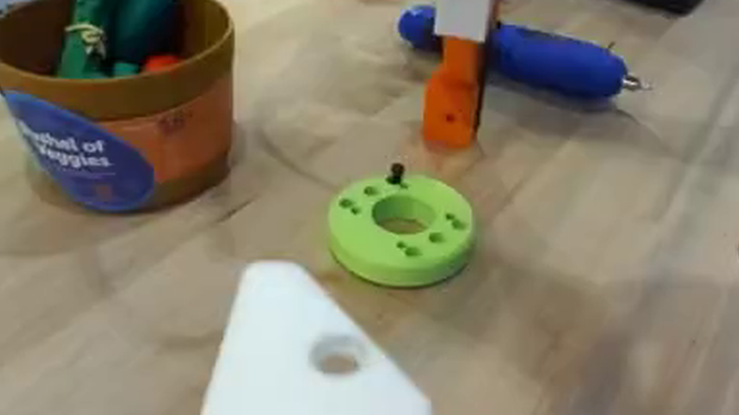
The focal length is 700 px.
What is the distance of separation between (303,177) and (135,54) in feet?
0.439

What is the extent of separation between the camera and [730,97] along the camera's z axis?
0.596 meters

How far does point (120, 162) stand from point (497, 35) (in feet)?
1.072

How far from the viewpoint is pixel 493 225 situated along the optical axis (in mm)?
444

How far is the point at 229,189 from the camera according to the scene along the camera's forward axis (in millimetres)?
467

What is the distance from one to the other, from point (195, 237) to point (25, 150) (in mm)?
155

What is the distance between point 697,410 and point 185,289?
10.79 inches

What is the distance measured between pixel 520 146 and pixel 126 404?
320mm

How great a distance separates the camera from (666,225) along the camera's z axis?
449 millimetres

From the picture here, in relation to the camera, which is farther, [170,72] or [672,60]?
[672,60]

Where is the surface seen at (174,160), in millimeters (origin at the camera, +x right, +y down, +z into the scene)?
(-114, -28, 424)

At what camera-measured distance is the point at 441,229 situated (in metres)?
0.409

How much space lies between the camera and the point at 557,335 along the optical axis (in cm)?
37.4

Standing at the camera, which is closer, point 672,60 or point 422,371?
point 422,371

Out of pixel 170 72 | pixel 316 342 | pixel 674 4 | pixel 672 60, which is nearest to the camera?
pixel 316 342

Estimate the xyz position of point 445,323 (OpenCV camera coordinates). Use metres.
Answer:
(0.042, 0.063, 0.378)

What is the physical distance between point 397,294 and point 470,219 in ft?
0.212

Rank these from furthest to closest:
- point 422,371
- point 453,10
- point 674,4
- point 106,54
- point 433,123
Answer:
point 674,4 > point 433,123 > point 106,54 > point 453,10 > point 422,371

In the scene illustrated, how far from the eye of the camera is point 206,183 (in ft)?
1.515

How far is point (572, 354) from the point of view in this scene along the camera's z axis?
1.193 feet

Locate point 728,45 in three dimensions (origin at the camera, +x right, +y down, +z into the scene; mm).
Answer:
(365, -165, 682)

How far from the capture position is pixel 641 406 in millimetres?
339

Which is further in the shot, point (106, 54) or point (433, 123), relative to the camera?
point (433, 123)
